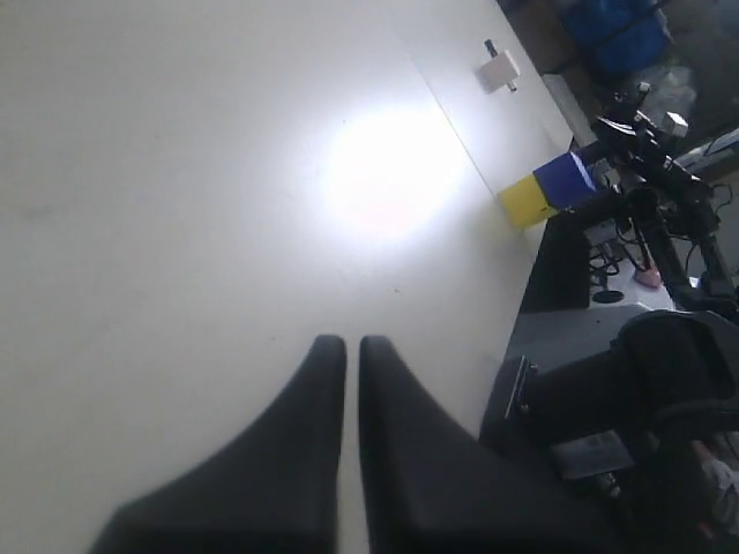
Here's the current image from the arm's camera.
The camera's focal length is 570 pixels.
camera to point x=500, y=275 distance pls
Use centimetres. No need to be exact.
Roughly 72 cm
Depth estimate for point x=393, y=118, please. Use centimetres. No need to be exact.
Roughly 68 cm
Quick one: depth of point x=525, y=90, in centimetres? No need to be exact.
Roughly 153 cm
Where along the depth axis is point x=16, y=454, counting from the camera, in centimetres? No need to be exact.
Roughly 22 cm
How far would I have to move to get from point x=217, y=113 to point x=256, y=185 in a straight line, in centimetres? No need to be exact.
Roughly 6 cm
